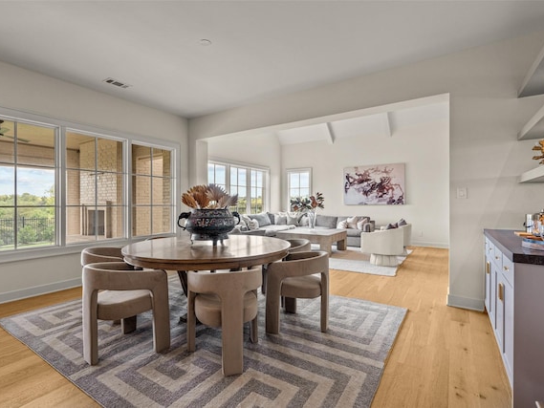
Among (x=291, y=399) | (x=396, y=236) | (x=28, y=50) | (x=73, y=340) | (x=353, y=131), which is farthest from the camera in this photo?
(x=353, y=131)

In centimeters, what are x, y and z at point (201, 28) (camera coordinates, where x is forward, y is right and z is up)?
(250, -62, 154)

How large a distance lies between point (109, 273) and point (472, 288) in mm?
3259

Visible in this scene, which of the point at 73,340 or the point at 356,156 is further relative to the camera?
the point at 356,156

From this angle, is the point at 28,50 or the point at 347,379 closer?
the point at 347,379

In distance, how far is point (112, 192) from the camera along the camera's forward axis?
4.12m

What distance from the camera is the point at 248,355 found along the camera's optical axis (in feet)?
6.37

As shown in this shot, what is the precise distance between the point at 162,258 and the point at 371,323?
1831 mm

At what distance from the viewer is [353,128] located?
7.58 m

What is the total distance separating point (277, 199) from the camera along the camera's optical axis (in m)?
8.84

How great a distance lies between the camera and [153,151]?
470cm

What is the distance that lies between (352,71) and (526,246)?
8.28 ft

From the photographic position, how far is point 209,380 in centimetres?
167

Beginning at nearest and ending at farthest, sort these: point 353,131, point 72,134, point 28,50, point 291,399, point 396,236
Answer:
point 291,399 → point 28,50 → point 72,134 → point 396,236 → point 353,131

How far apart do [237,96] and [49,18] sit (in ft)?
7.31

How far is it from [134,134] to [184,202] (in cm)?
265

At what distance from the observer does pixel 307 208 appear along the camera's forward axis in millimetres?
6471

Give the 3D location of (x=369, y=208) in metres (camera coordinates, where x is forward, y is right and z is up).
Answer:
(7.52, 2.52, -0.12)

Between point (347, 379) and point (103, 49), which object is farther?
point (103, 49)

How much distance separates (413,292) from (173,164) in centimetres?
412

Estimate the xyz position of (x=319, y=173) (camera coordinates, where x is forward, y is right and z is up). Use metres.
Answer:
(8.29, 1.37, 0.88)

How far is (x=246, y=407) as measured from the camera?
146cm

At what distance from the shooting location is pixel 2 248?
10.0 feet
